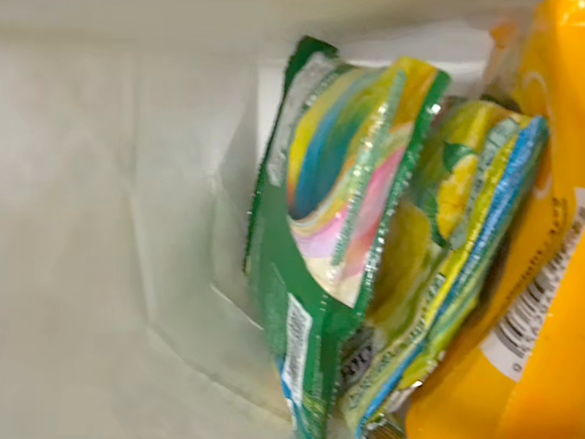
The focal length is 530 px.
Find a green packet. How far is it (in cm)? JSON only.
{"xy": [482, 150], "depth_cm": 17.4}
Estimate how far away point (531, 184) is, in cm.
16.1
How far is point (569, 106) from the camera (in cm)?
15.0
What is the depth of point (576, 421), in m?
0.154
